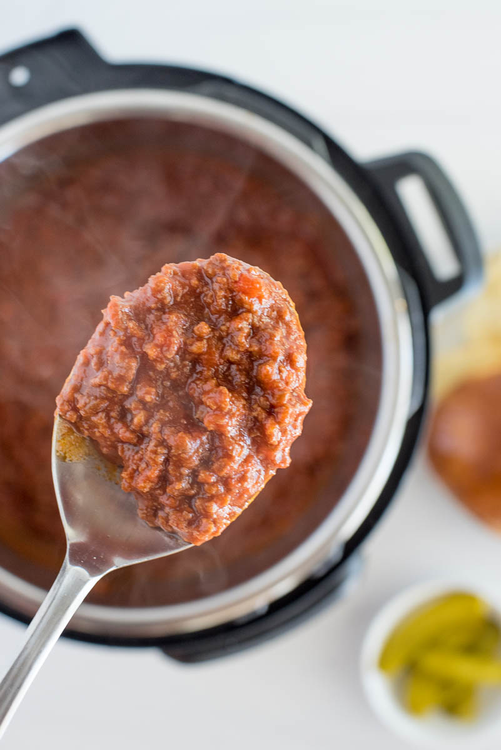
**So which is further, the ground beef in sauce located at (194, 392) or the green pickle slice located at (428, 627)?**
The green pickle slice.

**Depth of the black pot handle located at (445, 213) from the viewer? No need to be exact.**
Approx. 46 cm.

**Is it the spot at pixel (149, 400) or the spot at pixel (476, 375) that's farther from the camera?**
The spot at pixel (476, 375).

